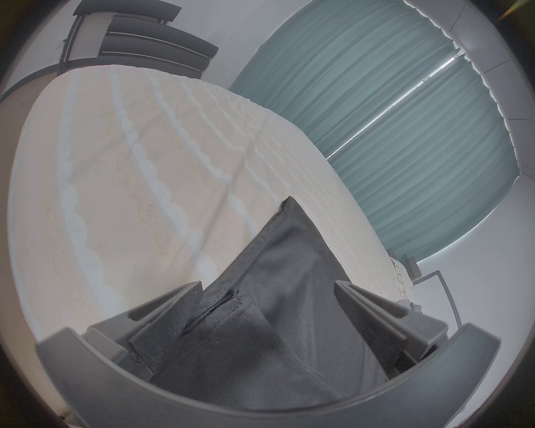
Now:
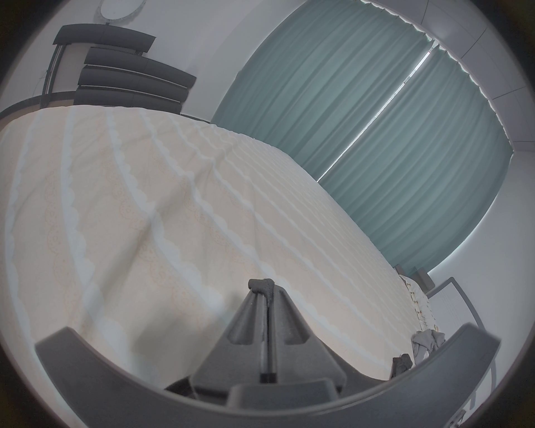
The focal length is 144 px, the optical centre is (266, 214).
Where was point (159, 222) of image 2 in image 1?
[245, 159]
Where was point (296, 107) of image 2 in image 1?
[315, 87]
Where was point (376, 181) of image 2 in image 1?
[381, 168]
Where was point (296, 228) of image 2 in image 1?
[311, 185]
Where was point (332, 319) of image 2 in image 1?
[332, 240]
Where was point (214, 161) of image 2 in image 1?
[259, 130]
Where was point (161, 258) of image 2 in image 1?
[251, 175]
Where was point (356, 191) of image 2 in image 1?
[361, 174]
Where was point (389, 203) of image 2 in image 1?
[390, 190]
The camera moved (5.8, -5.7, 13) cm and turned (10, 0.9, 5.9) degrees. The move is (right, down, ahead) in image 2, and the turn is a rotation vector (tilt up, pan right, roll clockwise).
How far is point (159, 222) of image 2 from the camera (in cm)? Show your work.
Match in image 1: (245, 159)
Lens distortion: too large to triangulate
Depth by eye ≈ 12.4 cm
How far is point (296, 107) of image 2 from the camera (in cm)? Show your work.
Match in image 1: (315, 87)
Lens distortion: too large to triangulate
Depth by eye ≈ 129.7 cm
